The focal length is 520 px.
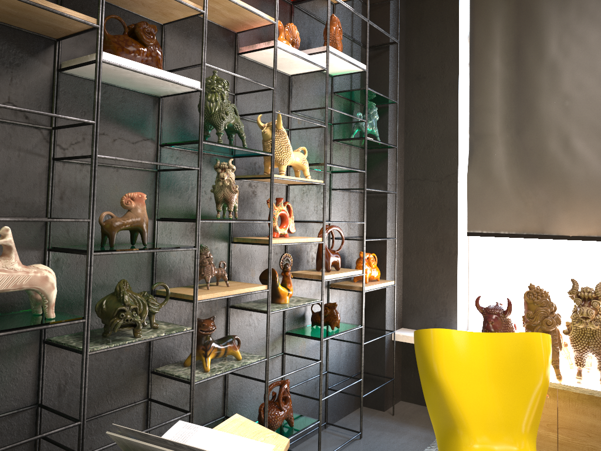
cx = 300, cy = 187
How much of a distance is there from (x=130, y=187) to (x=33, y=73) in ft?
1.92

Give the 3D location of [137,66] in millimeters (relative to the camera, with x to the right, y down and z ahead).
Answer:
(-611, -456, 1946)

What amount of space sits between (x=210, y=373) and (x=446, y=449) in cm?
115

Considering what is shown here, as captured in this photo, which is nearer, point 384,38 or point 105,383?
point 105,383

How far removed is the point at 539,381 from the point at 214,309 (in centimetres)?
158

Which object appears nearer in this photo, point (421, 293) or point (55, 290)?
point (55, 290)

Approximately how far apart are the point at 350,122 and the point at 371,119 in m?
0.29

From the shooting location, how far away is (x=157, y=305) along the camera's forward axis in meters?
2.11

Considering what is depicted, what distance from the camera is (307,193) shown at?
3345mm

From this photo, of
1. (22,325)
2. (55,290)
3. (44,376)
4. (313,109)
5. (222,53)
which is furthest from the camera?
(313,109)

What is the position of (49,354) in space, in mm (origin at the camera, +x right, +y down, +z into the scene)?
(-931, 616, 1922)

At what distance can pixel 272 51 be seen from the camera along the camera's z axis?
2741 mm

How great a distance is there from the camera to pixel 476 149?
384 centimetres

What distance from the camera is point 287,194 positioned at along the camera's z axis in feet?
10.3

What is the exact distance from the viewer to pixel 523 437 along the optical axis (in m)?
2.33

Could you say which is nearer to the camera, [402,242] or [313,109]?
[313,109]

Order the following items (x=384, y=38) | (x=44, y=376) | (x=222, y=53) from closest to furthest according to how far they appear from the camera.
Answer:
(x=44, y=376) → (x=222, y=53) → (x=384, y=38)

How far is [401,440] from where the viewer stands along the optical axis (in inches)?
131

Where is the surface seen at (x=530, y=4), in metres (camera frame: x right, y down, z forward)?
(1.62, -1.29, 3.66)

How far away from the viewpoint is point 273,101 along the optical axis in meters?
2.62

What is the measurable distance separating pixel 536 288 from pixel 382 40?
2.11m

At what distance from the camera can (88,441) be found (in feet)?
6.73

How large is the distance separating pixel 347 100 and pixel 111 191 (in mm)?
2096
